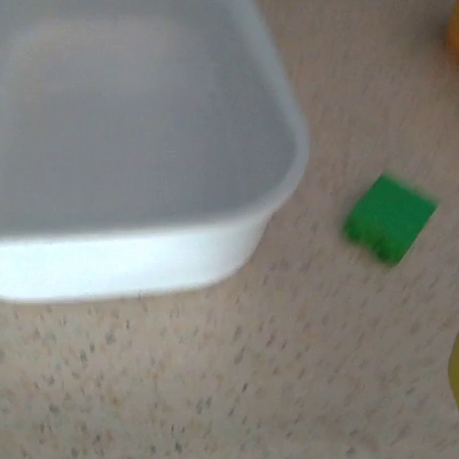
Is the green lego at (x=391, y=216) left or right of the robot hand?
Pretty sure it's right.

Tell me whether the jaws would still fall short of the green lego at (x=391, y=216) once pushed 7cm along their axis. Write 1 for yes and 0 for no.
1

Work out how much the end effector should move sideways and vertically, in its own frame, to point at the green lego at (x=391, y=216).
It's 8.7cm right and 5.3cm down.

